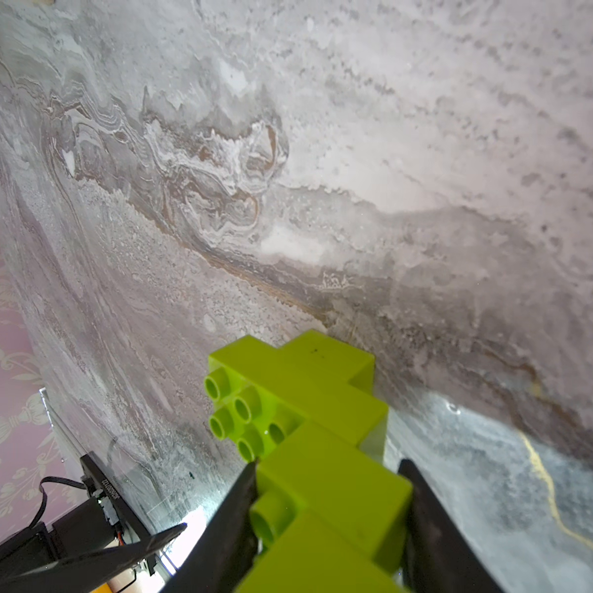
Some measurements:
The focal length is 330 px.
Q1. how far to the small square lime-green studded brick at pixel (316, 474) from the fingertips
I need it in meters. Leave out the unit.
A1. 0.021

